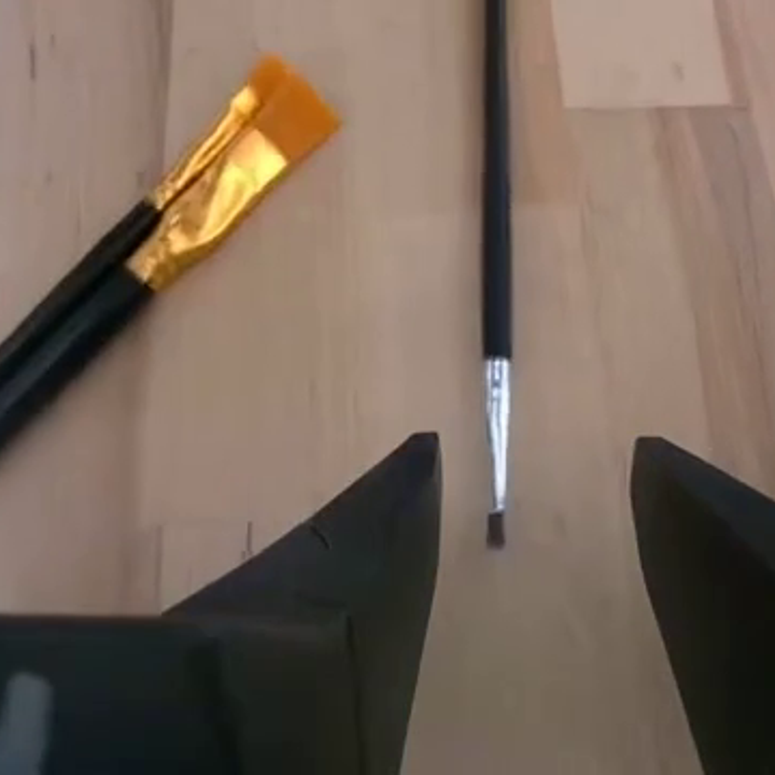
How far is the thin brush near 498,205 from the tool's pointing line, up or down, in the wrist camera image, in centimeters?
up: 4.0 cm
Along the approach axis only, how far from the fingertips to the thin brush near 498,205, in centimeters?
approximately 6.0 cm
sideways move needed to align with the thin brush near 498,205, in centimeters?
left: 0.8 cm
